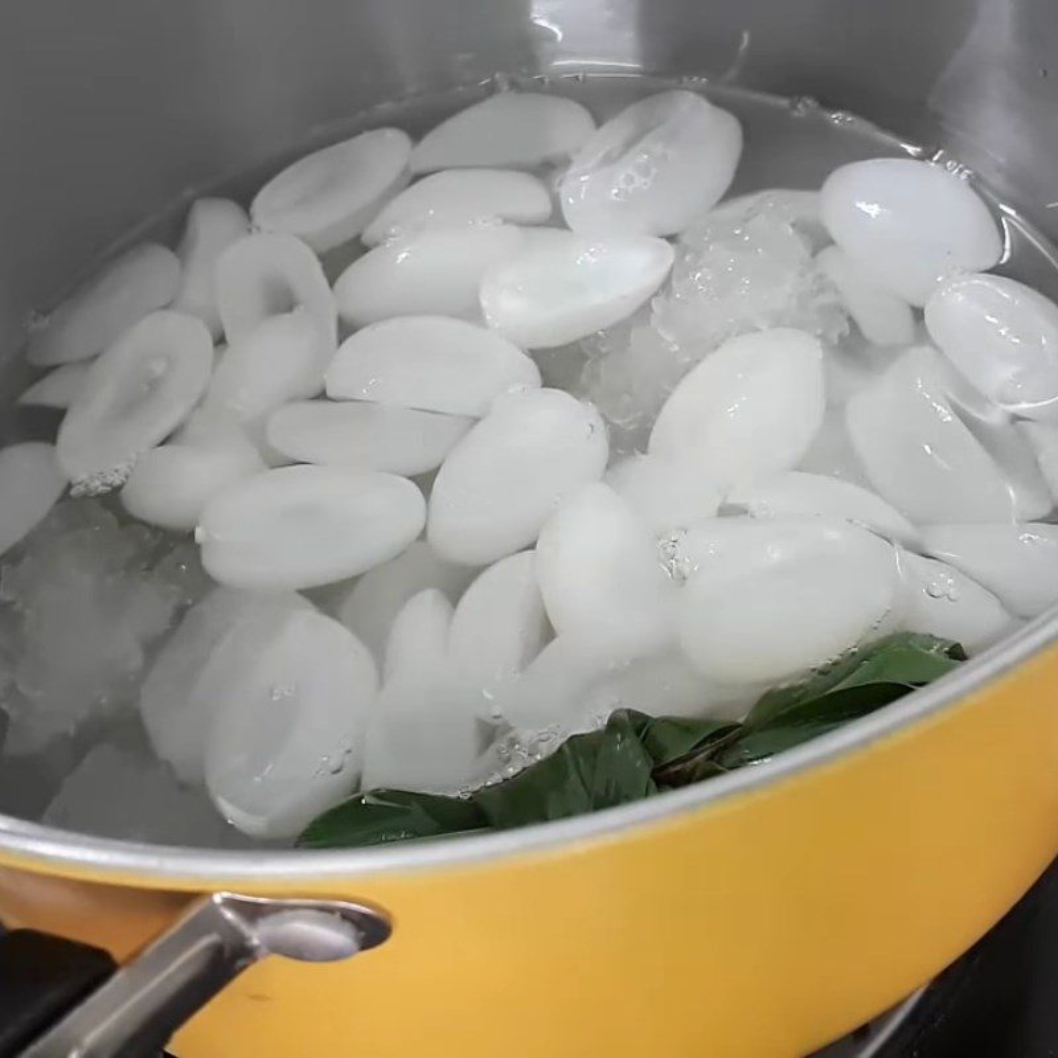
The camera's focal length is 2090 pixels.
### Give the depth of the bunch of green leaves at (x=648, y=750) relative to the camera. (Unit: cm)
It's roughly 31 cm from the lens.

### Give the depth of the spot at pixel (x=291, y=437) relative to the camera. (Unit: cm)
It's roughly 38 cm from the lens.

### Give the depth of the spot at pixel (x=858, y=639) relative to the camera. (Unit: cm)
It's roughly 32 cm from the lens.

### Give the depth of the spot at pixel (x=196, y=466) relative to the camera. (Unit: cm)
It's roughly 38 cm from the lens.

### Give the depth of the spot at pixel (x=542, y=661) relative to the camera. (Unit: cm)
It's roughly 34 cm from the lens.

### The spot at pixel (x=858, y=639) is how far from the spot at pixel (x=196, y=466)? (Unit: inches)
Approximately 5 in.

